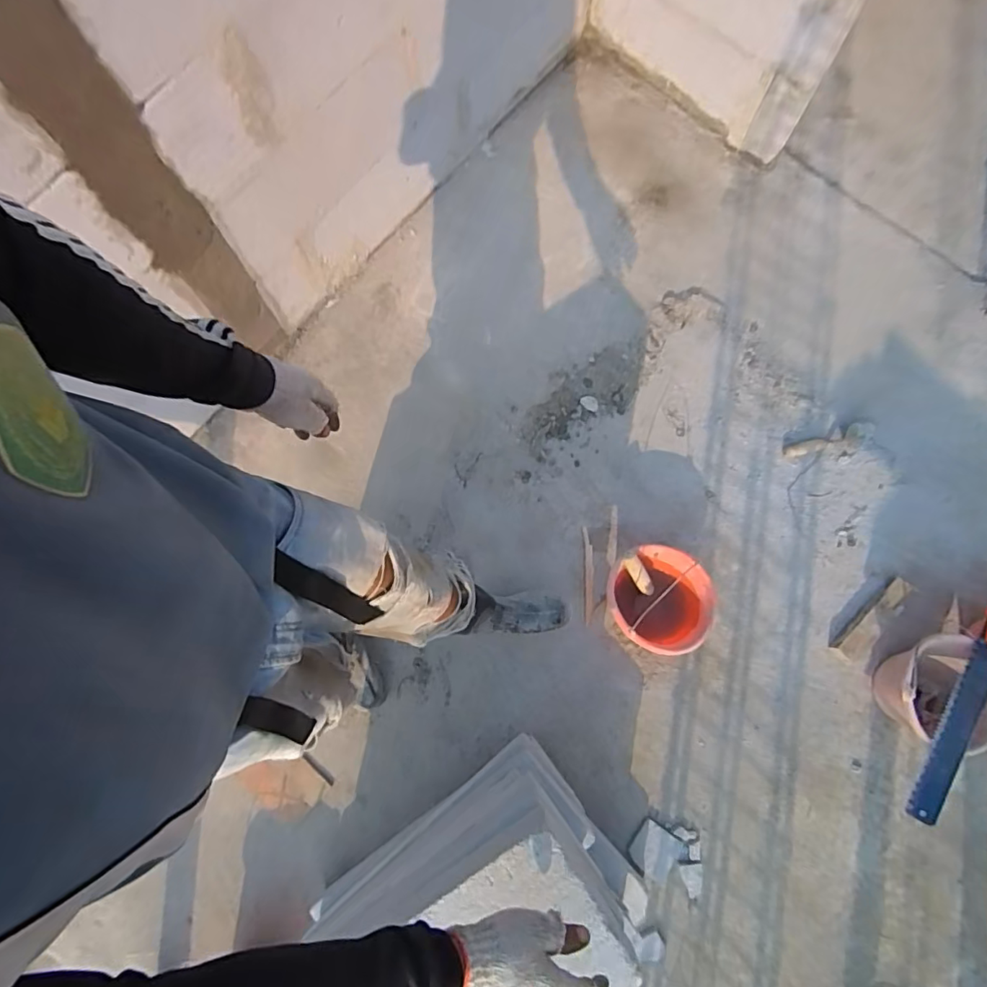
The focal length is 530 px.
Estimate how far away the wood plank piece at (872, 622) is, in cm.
138.0
